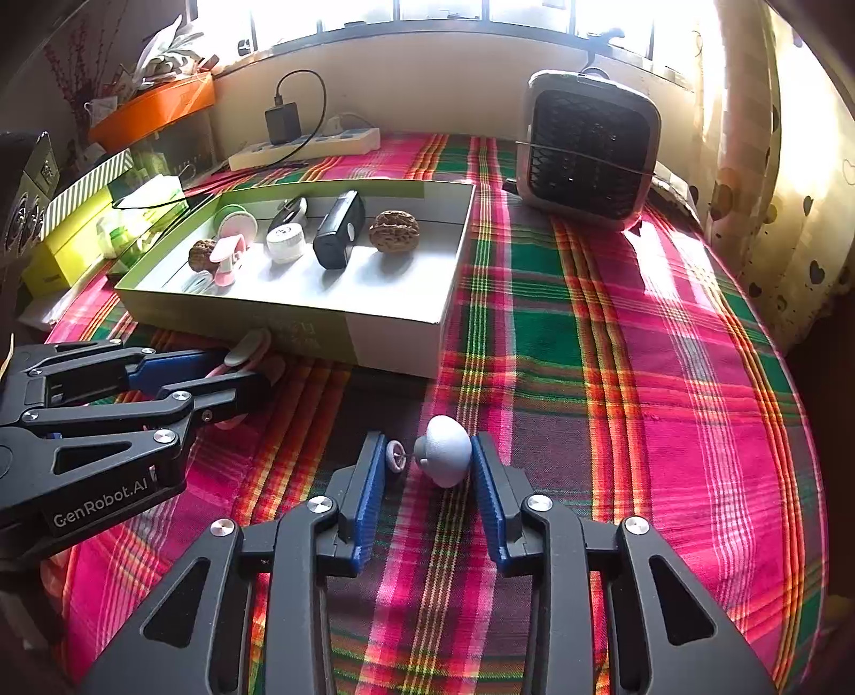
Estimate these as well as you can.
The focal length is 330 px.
To spot the grey square fan heater near the beginning of an edge-to-edge sweep of the photo, should the sweep begin at the left or right edge?
Answer: right
Would cropping away the right half of the photo leave the grey square fan heater in it?
Answer: no
